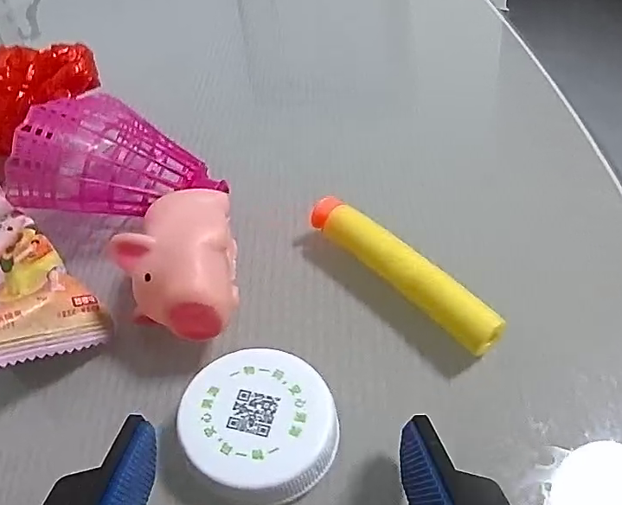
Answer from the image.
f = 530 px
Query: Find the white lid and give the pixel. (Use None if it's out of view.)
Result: x=257, y=425
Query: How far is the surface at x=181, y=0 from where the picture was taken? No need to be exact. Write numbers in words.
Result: thirty-seven centimetres
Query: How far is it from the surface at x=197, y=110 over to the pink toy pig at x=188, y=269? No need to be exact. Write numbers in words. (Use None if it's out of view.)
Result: fourteen centimetres
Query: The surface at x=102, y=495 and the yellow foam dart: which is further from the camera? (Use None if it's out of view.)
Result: the yellow foam dart
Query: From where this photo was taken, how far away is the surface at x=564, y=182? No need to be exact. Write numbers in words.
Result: twenty centimetres
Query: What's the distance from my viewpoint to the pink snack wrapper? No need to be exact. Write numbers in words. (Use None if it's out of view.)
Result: fourteen centimetres
